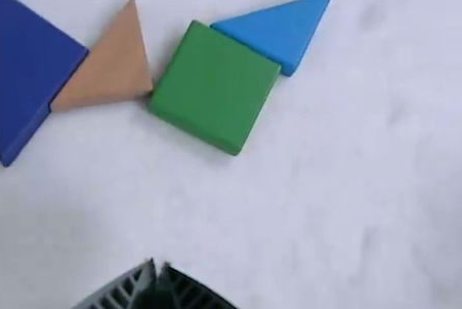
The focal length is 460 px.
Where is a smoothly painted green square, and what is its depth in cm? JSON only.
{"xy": [211, 91], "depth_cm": 16.5}
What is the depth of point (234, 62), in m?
0.17
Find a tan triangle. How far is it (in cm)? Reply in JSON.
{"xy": [114, 75], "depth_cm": 16.4}
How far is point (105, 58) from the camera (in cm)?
16.4
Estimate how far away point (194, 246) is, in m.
0.16
